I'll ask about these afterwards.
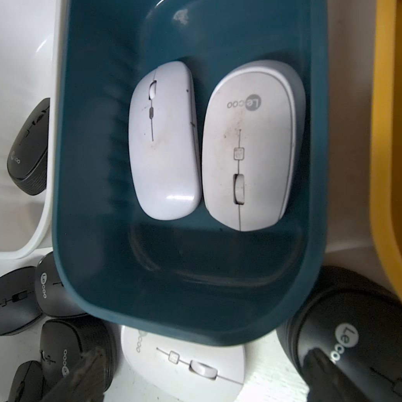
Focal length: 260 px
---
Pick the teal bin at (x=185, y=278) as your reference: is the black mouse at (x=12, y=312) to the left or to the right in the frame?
left

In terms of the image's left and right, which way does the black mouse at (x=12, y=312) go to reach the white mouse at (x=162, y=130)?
right

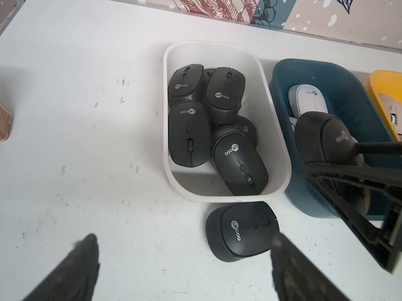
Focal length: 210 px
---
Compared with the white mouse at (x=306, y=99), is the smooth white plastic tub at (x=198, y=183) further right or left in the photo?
left

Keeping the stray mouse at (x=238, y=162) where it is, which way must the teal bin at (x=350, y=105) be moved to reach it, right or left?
left

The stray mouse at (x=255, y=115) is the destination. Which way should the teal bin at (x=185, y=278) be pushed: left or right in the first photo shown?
right

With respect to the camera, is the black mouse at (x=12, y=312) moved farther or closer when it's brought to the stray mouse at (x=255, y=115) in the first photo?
closer

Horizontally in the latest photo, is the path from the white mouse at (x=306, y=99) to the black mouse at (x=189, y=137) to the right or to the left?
left

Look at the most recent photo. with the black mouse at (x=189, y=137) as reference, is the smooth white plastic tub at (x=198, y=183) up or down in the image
down

